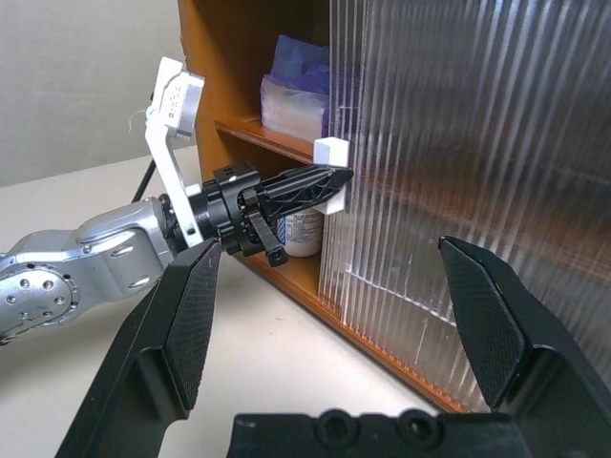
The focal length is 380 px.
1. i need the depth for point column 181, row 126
222mm
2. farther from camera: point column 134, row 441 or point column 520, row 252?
point column 520, row 252
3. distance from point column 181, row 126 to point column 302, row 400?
202mm
